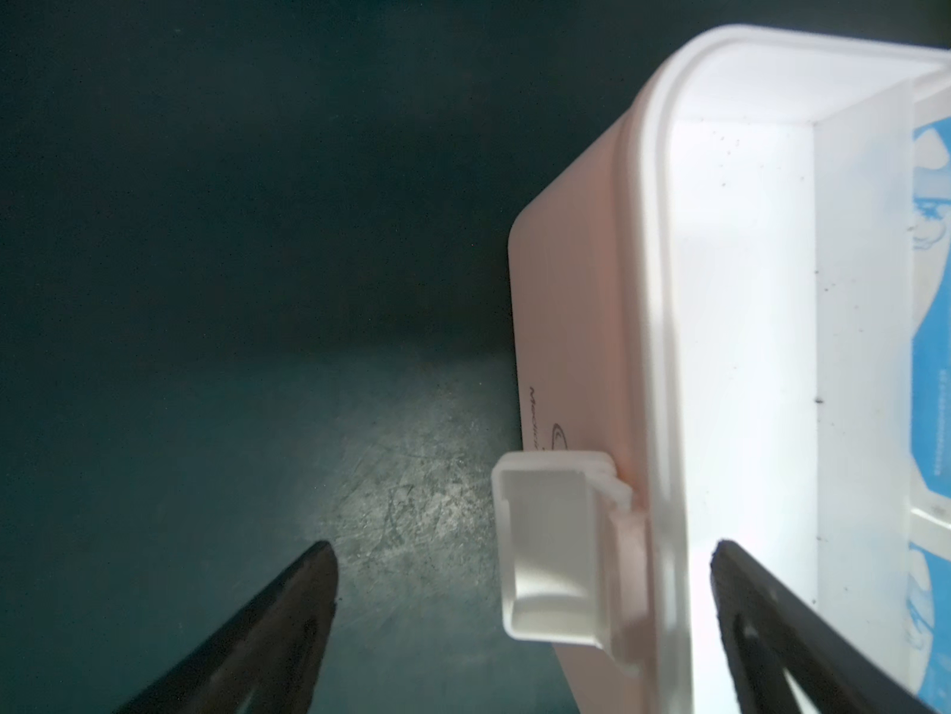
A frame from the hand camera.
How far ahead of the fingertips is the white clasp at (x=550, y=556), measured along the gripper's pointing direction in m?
0.007 m
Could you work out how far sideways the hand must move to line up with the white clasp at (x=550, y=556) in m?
Right by 0.007 m
